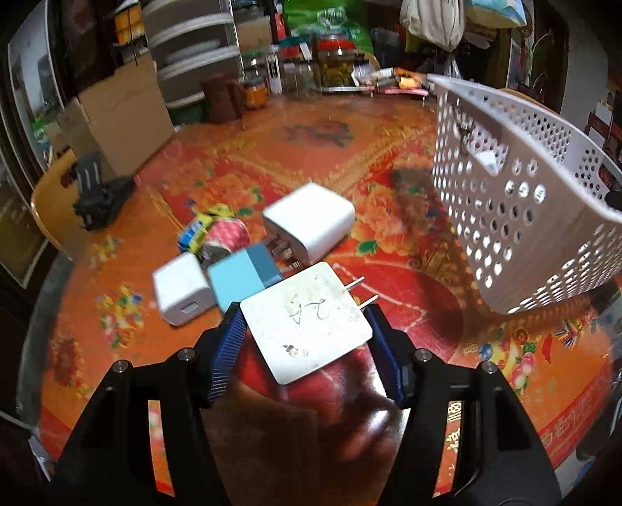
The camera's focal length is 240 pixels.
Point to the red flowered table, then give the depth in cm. (388,163), 31 centimetres
